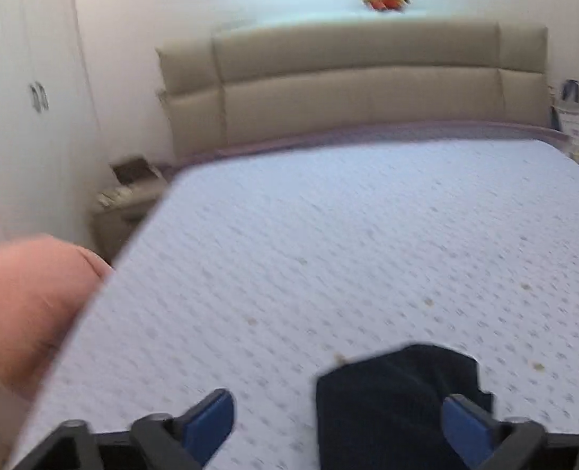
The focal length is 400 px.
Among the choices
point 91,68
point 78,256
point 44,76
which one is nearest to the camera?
point 78,256

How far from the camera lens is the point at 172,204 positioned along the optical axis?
1.426 metres

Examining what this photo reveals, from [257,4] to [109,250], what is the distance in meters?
1.478

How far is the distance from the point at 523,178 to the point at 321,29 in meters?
1.077

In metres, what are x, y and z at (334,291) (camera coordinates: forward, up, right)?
(0.806, -0.117, 0.092)

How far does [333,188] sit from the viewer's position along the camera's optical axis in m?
1.318

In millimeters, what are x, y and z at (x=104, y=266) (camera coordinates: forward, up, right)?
(1204, -82, -612)

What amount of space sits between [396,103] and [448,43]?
0.402 m

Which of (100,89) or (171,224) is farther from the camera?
(100,89)

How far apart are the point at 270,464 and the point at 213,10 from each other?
6.659 ft

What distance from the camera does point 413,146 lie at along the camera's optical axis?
166.4 centimetres

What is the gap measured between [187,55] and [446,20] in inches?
47.38

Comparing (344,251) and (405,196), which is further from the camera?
(405,196)

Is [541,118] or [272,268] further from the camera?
[541,118]

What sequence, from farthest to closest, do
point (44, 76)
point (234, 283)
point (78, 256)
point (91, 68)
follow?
1. point (91, 68)
2. point (44, 76)
3. point (78, 256)
4. point (234, 283)

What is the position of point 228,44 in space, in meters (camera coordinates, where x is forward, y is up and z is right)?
(1.680, 0.897, -0.301)

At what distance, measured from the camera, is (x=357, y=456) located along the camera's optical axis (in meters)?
0.397

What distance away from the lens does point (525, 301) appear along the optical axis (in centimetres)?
68.8

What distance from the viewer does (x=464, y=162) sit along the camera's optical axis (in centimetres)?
144.1

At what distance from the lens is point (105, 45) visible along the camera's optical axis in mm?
1885

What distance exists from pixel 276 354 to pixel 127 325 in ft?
1.189

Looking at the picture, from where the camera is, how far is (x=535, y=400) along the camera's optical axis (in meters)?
0.478

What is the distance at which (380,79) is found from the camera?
5.500ft
